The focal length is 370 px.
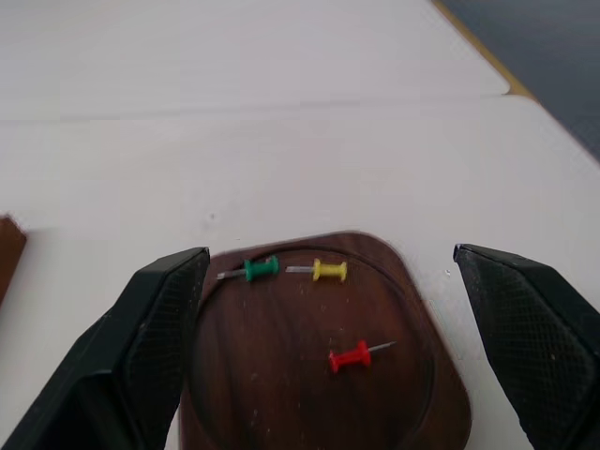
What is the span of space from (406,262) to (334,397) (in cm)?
7.5

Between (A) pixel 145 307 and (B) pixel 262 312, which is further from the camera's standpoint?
(B) pixel 262 312

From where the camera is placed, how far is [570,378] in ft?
0.197

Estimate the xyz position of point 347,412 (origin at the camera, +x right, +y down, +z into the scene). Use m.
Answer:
(0.018, 0.065, 0.128)

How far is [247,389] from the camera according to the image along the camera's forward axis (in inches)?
5.21

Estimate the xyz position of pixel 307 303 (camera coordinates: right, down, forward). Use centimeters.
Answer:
(0.5, 3.3, 15.6)

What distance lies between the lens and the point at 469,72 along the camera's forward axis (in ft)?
1.023

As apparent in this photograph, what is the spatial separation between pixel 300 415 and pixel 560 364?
0.089 meters

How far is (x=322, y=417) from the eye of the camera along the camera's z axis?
0.127 meters

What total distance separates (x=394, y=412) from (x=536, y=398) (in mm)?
70

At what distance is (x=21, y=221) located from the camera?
0.180 metres

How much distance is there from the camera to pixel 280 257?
0.559 feet

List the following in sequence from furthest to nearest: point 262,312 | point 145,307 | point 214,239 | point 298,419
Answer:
point 214,239, point 262,312, point 298,419, point 145,307

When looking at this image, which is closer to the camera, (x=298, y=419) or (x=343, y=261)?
(x=298, y=419)

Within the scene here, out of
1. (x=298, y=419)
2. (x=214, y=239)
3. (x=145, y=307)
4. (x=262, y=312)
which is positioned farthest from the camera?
(x=214, y=239)

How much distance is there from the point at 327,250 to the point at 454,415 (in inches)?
3.23

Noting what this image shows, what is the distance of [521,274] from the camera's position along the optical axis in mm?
75

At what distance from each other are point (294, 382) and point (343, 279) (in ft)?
0.160

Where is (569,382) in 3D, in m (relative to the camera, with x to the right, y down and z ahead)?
(0.045, 0.026, 0.060)

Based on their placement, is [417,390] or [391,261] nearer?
[417,390]

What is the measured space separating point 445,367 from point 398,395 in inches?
0.90

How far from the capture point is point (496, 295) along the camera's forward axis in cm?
8.3

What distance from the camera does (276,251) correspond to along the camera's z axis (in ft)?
0.562
